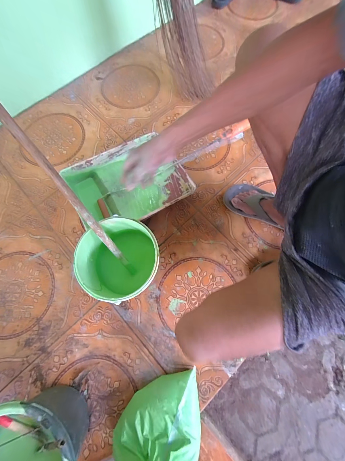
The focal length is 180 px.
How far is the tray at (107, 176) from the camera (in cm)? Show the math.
Endpoints: (85, 206), (180, 165)
Physical size ≈ 34.9 cm
Size in the image = √((180 − 85)² + (206 − 165)²) = 103 px
Depth = focal length × physical size ÷ size in the image = 180 × 34.9 ÷ 103 = 61.0 cm
